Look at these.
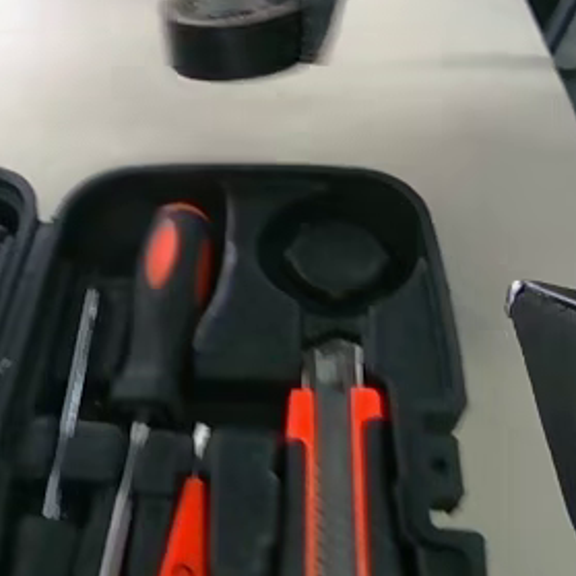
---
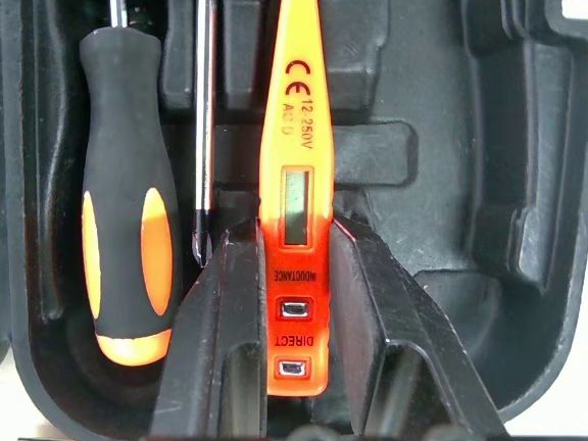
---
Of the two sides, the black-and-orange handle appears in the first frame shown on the left.
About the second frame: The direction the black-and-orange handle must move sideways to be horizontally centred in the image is right.
